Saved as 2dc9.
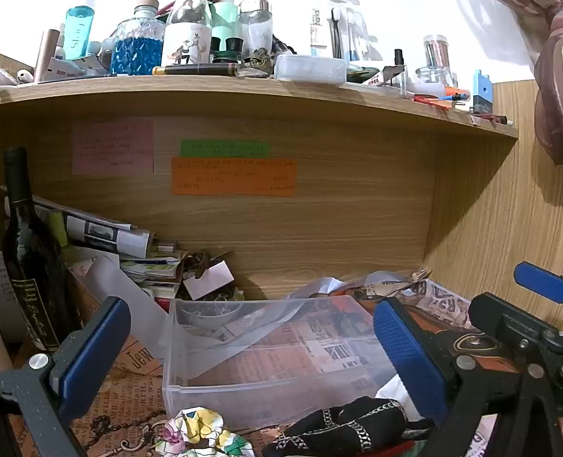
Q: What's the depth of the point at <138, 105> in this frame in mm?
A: 282
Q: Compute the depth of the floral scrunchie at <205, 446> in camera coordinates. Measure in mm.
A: 186
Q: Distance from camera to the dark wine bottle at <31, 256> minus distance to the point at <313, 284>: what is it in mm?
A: -317
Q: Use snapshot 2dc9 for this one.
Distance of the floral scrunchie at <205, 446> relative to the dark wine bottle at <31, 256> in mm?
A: 239
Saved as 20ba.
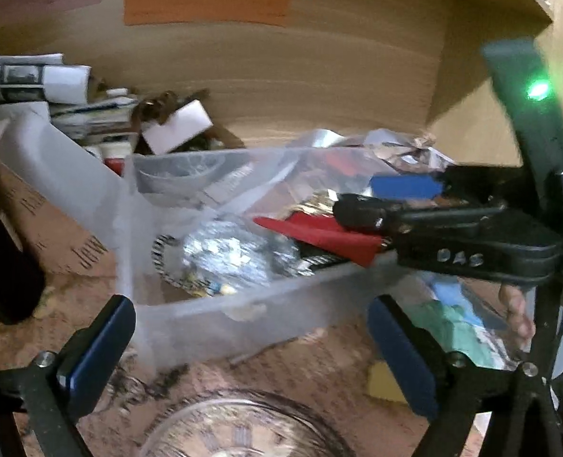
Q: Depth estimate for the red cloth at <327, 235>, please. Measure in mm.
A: 169
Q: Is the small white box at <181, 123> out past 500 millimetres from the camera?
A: No
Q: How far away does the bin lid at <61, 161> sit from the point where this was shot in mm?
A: 185
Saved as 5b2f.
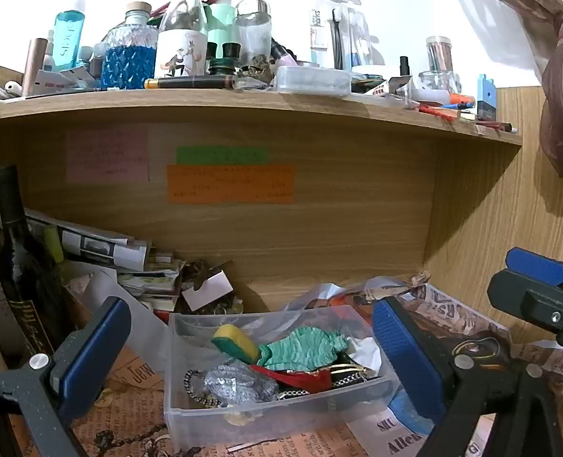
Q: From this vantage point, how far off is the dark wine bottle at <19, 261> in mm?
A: 192
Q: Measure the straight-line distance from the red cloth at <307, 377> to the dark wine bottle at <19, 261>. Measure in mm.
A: 306
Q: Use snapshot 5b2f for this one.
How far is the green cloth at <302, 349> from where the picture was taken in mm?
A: 310
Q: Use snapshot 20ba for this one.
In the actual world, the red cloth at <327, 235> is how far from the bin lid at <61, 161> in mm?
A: 215
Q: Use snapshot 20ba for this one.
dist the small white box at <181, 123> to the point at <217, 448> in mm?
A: 290
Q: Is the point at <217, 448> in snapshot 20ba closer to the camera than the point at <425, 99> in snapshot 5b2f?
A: Yes
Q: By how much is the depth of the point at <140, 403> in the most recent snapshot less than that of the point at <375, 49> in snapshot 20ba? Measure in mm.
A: 99
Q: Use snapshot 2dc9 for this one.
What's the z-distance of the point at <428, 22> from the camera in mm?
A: 462
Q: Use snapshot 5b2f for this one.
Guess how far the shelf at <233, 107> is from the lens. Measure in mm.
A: 224
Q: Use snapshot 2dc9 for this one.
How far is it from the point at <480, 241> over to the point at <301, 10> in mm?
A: 511
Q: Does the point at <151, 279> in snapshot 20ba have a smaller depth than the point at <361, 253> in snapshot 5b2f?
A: Yes
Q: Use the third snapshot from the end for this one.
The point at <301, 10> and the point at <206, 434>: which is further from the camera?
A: point at <301, 10>
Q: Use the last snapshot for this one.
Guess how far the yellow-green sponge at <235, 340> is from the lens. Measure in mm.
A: 327
